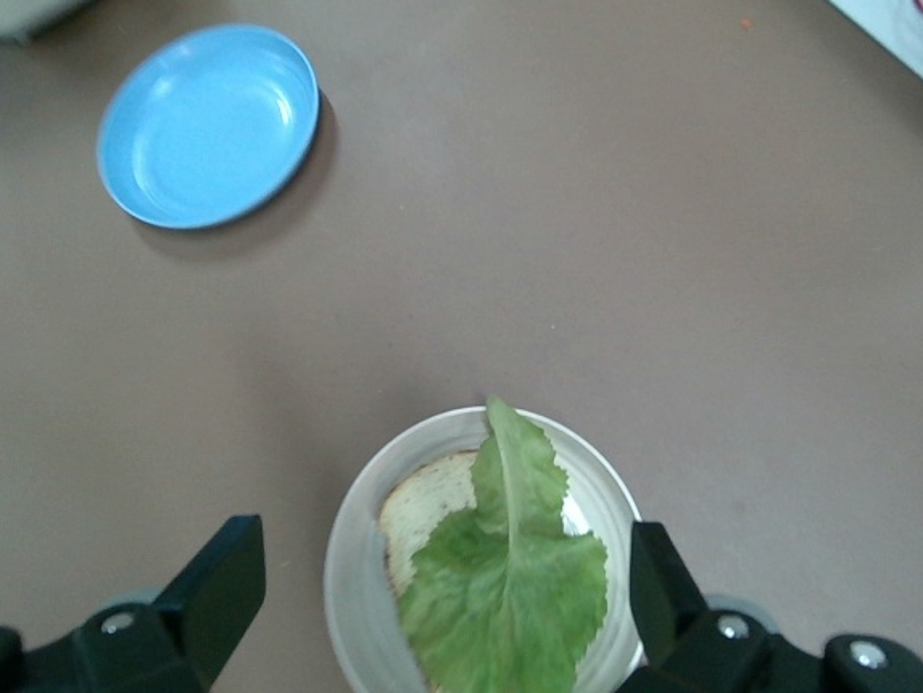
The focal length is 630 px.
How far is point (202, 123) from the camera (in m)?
0.55
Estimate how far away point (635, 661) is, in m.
0.36
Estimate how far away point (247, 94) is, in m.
0.55
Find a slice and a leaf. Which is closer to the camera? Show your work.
Slice: pixel (421, 503), depth ≈ 40.3 cm
Leaf: pixel (506, 564), depth ≈ 36.3 cm
Comparison: 36.3 < 40.3
Answer: leaf
